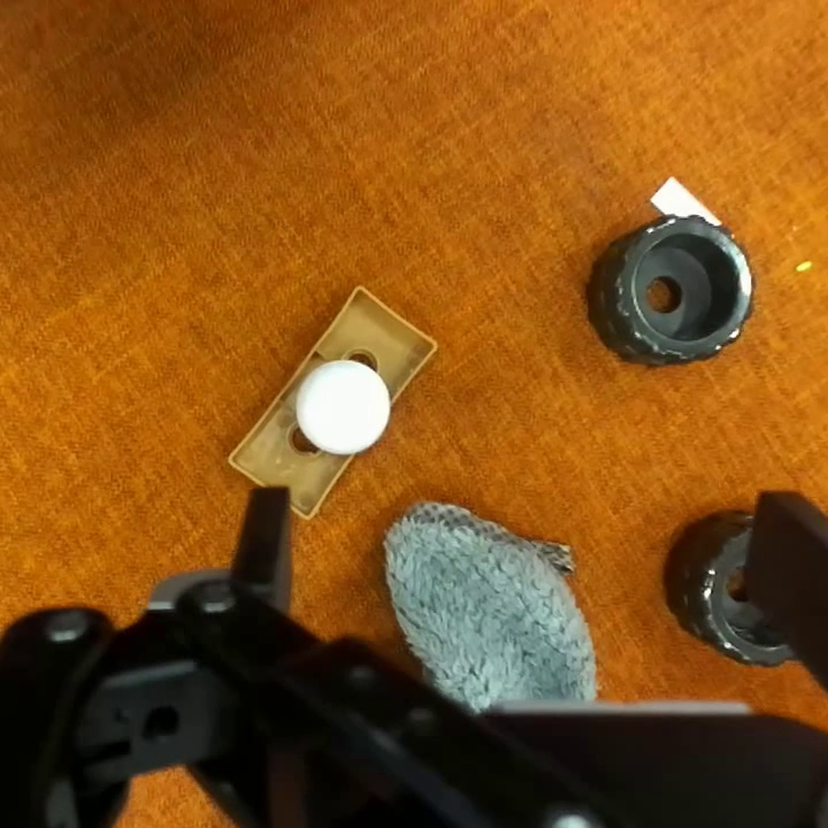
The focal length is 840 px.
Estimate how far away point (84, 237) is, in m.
0.347
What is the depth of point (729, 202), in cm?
36.7
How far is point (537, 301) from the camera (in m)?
0.361
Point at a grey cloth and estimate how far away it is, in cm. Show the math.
Pixel: (488, 610)
Edge pixels: (394, 613), (572, 594)
Size in pixels = sqrt((572 - 394)^2 + (613 - 594)^2) = 179 px
Physical size: about 6.8 cm
Distance from the camera = focal length * physical size / size in pixels = 840 * 6.8 / 179 = 31.9 cm
